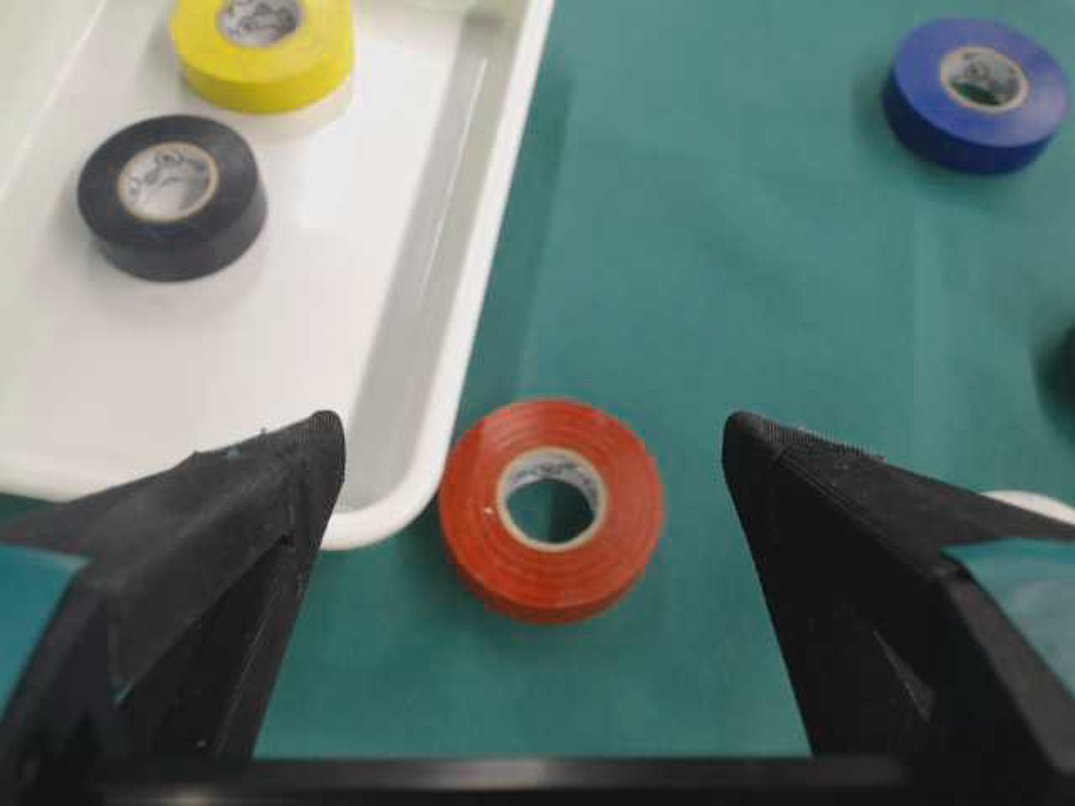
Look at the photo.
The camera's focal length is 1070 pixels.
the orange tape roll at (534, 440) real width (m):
0.07
